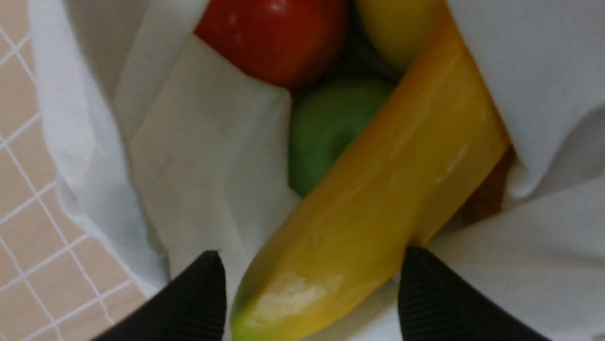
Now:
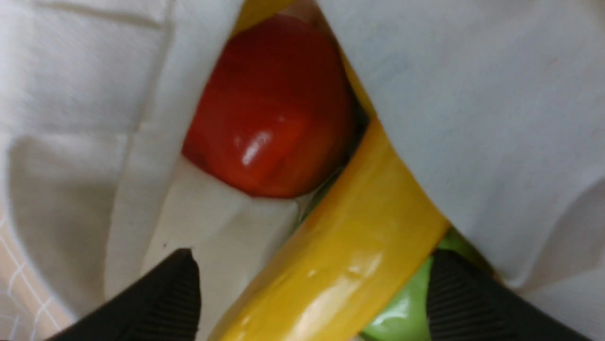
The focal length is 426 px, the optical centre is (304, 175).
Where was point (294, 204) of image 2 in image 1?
[284, 96]
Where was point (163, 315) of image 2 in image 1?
on the gripper
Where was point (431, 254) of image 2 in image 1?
on the gripper
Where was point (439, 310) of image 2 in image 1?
on the gripper
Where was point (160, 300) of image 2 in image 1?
on the gripper
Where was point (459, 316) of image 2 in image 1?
on the gripper
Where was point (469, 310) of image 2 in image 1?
on the gripper
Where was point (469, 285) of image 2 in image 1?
on the gripper
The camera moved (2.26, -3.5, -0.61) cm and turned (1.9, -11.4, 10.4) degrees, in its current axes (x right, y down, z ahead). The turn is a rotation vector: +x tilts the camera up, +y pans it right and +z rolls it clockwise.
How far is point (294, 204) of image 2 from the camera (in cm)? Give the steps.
Same point in image 1: (284, 96)
Lens distortion: small
Without the rotation = (284, 96) rotated by (-1.9, 11.4, -10.4) degrees = (356, 107)
Disparity in y = 107 − 204 = -97 px
Pixels from centre = 107 − 175 = -68 px
Depth = (focal length × move down − pixels from centre × move ahead) / disparity = (426 × (-3.5) − (-68) × (-0.61)) / (-97) = (-1491 − 41.48) / (-97) = -1532.48 / (-97) = 15.8 cm
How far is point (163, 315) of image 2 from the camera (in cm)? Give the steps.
Same point in image 1: it moves with the camera, so can't triangulate
Depth by eye ≈ 9.3 cm
